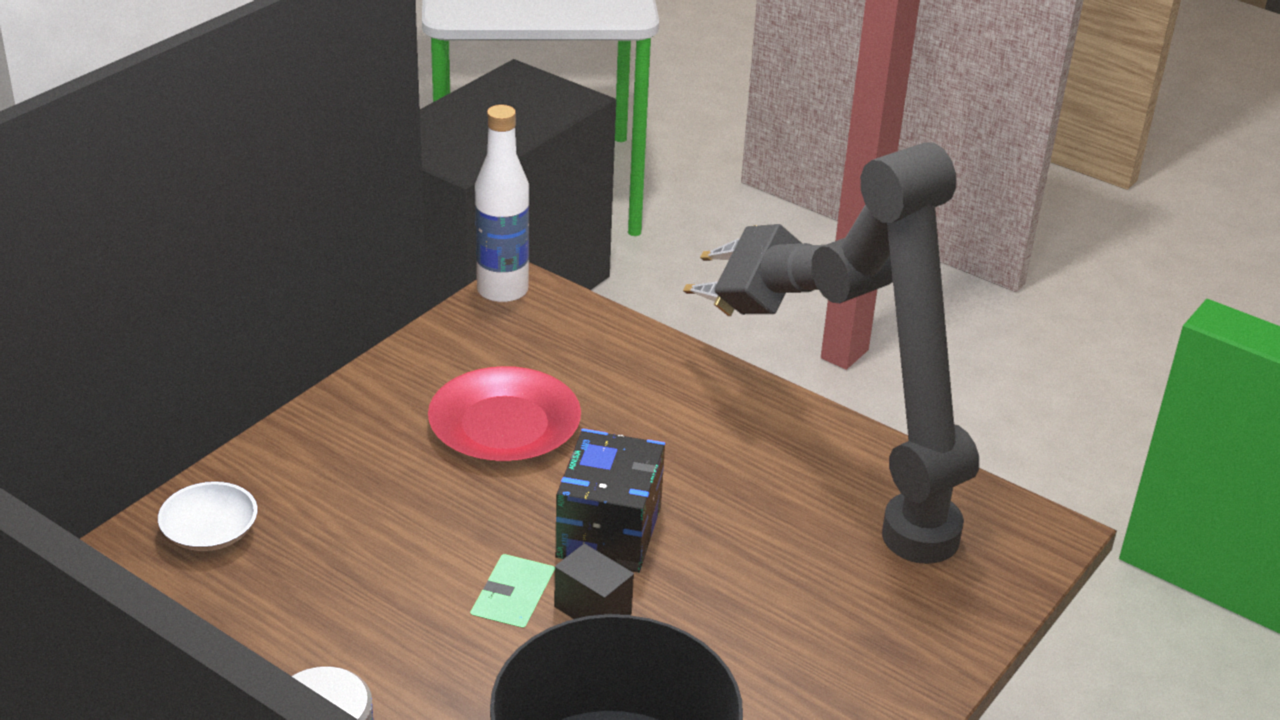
Now determine: the card at pixel column 513, row 591 or the bottle at pixel column 502, row 213, which is farther from the camera?

bottle

Now determine: the box at pixel column 610, row 497 or point column 57, row 587, which is farther from the camera?

box at pixel column 610, row 497

Now determine: point column 560, row 418 or the block at pixel column 592, row 585, which is farther from the camera?

point column 560, row 418

Now determine: point column 458, row 277 or point column 217, row 270, which is farther from the camera?

point column 458, row 277

Now determine: point column 770, row 573 or point column 979, row 170, which is farther from the camera?

point column 979, row 170

Please verify whether the lens is less than 1 metre from point column 608, row 439.

No

